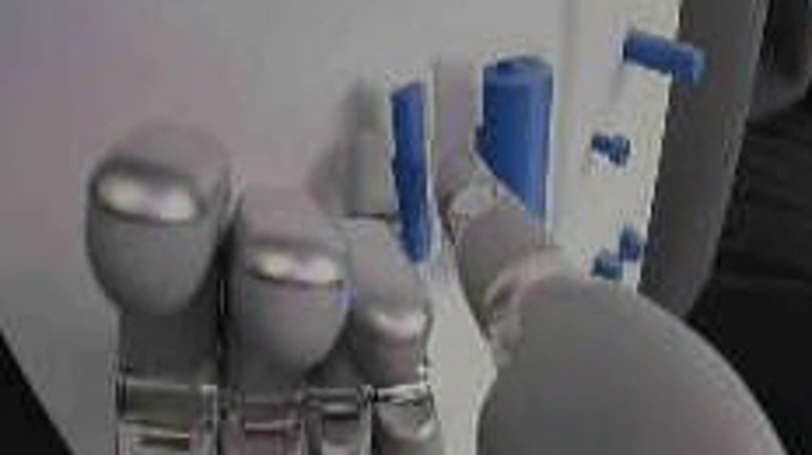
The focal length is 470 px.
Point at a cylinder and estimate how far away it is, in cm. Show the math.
Location: (523, 131)
Endpoints: (480, 134), (550, 138)
Span in the image = sqrt((550 - 480)**2 + (138 - 134)**2) = 70 px
Physical span ~ 2.5 cm
Depth = focal length * physical span / span in the image = 470 * 2.5 / 70 = 16.8 cm
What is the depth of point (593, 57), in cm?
22.3
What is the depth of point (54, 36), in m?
0.074
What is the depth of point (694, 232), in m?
0.558
